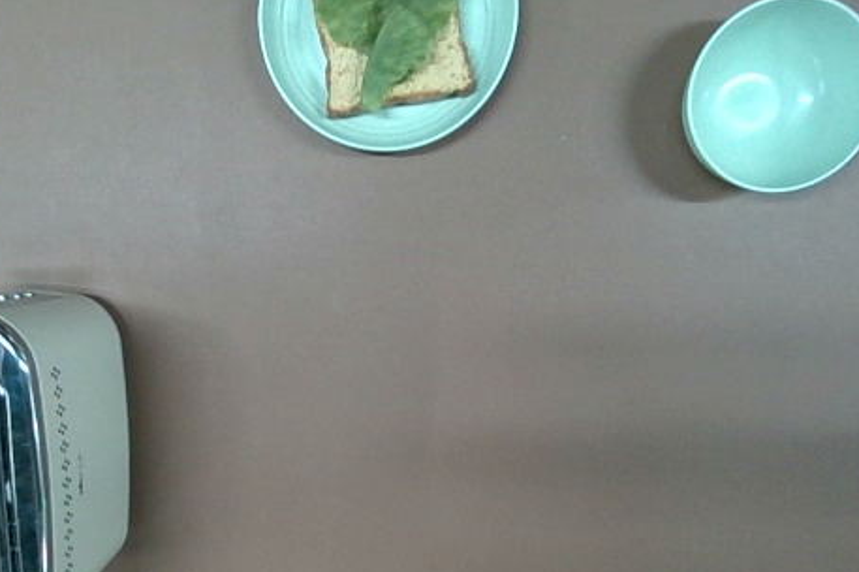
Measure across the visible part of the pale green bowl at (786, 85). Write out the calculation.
Actual size ≈ 13.5 cm
Opposite edges: (719, 28), (850, 158)
Apparent size = √((850 − 719)² + (158 − 28)²) = 185 px
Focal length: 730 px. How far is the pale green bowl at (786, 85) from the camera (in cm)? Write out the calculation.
Depth = focal length × actual size ÷ apparent size = 730 × 13.5 ÷ 185 = 53.3 cm
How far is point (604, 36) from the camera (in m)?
0.57
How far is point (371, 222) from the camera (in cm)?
60.8
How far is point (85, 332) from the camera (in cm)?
56.6
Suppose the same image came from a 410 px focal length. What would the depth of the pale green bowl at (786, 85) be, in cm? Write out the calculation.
Depth = focal length × actual size ÷ apparent size = 410 × 13.5 ÷ 185 = 29.9 cm
